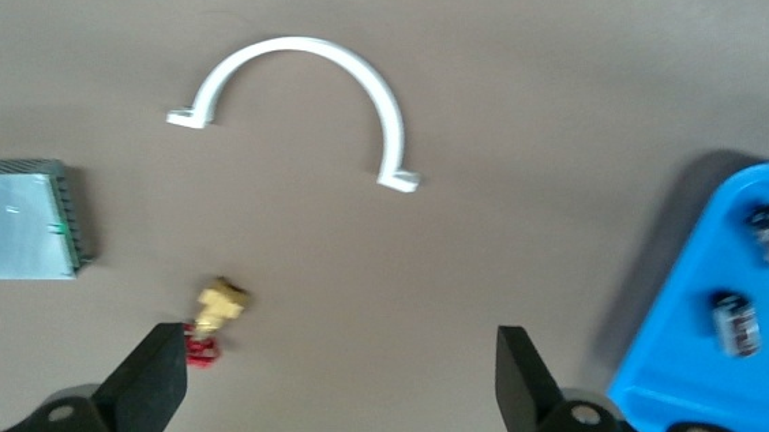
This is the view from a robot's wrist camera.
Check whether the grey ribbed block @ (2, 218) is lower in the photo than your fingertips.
No.
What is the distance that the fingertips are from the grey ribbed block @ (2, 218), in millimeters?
405 mm away.
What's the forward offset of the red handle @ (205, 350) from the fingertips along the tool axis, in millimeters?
307 mm from the fingertips.
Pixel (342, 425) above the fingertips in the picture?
No.
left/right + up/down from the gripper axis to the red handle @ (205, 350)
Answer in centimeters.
Move 14.5 cm to the left and 14.6 cm down.
